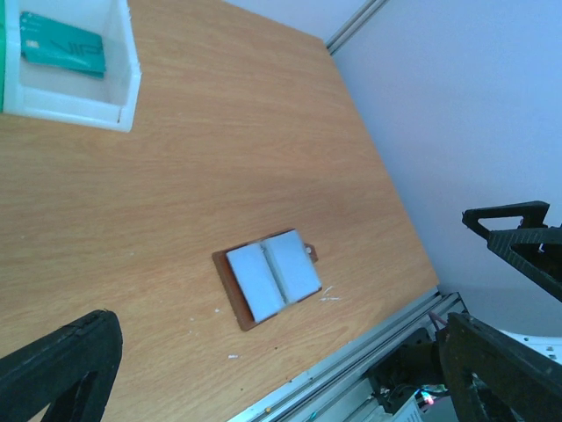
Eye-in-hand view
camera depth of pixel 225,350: 15.5 inches
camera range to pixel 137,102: 18.3 inches
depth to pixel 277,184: 22.5 inches
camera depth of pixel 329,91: 32.8 inches
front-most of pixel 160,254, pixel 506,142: Pixel 160,254
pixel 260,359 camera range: 16.5 inches
